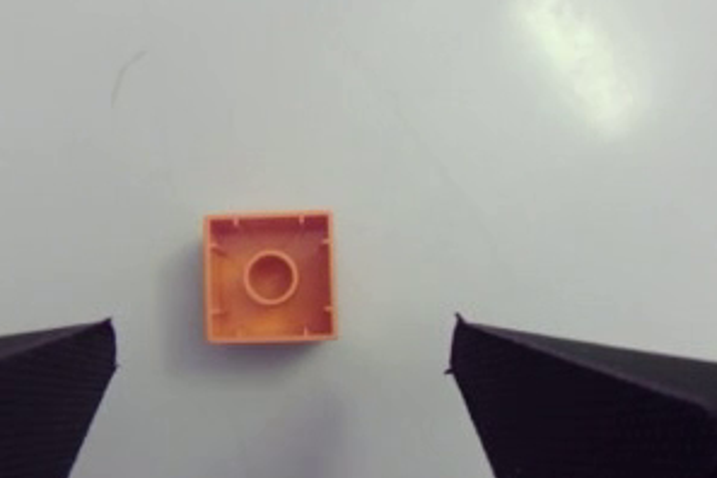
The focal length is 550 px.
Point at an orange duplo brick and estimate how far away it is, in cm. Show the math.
Position in the image: (266, 274)
Endpoints: (204, 281), (334, 276)
Size in pixels = √((334 − 204)² + (281 − 276)²) = 130 px
Physical size ≈ 3.2 cm
Depth = focal length × physical size ÷ size in pixels = 550 × 3.2 ÷ 130 = 13.5 cm
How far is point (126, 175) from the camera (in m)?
0.159
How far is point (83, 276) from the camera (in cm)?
15.4
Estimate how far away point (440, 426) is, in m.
0.141
